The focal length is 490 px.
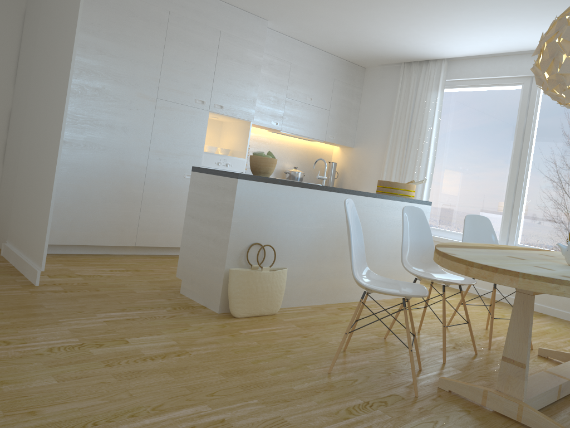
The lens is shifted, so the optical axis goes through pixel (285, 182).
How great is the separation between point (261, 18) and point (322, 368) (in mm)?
4080

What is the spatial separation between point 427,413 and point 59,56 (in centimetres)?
325

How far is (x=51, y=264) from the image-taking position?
397cm

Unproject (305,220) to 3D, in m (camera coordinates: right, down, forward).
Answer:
(0.16, 0.29, 3.75)

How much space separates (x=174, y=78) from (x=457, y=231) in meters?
3.67

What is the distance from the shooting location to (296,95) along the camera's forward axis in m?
6.24

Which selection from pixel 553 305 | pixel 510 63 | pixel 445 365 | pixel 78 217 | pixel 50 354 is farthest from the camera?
pixel 510 63

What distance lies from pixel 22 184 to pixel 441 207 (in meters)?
4.55

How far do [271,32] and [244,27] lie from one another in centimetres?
59

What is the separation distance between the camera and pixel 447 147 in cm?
607

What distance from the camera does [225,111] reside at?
532 centimetres

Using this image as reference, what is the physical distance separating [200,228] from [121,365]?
141cm

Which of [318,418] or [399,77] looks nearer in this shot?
[318,418]

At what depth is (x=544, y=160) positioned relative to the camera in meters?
5.22

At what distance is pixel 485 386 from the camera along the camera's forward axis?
2677mm

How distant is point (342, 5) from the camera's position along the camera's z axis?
4.78 m

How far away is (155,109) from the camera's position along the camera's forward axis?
188 inches

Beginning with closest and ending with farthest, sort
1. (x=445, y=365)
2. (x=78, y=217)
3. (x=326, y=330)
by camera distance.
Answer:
(x=445, y=365)
(x=326, y=330)
(x=78, y=217)

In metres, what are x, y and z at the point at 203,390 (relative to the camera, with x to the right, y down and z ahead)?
(-0.35, 0.89, 2.12)

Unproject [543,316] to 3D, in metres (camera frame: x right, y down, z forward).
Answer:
(2.52, 1.31, 4.81)

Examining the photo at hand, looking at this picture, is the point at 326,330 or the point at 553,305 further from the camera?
the point at 553,305

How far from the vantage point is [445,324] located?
304cm
